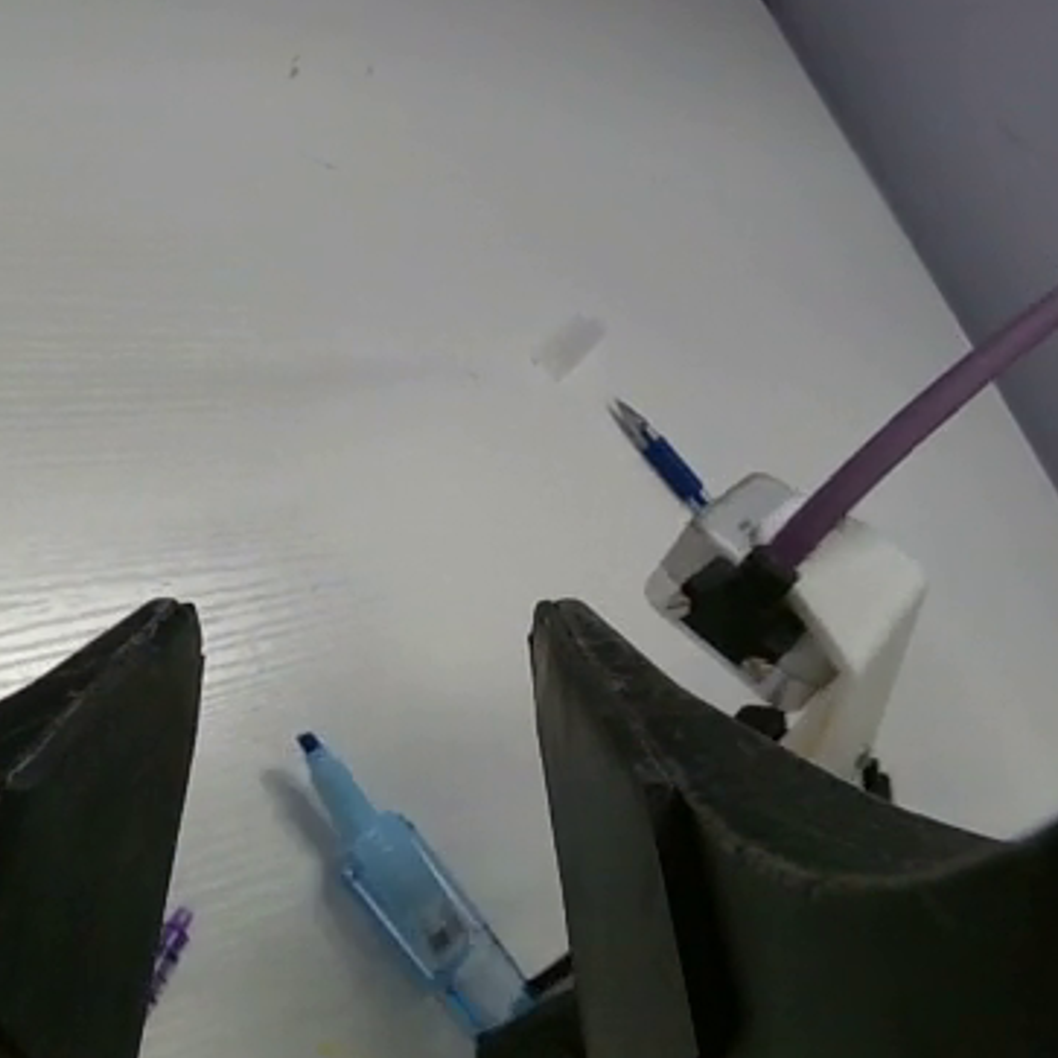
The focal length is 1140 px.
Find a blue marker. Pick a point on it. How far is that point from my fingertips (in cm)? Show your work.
Where the fingertips would meet: at (362, 619), depth ≈ 14.9 cm
Blue marker: at (394, 872), depth ≈ 32.1 cm
Ahead = object depth - fingertip depth = 32.1 - 14.9 = 17.2 cm
Right of the fingertips ≈ 0.2 cm
Down from the fingertips ≈ 9.0 cm
Straight-line distance = √(ahead² + right² + down²) = √(17.2² + 0.2² + 9.0²) = 19.4 cm
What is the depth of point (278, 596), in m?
0.359
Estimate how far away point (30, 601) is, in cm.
31.5
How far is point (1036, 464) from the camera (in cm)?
69.0
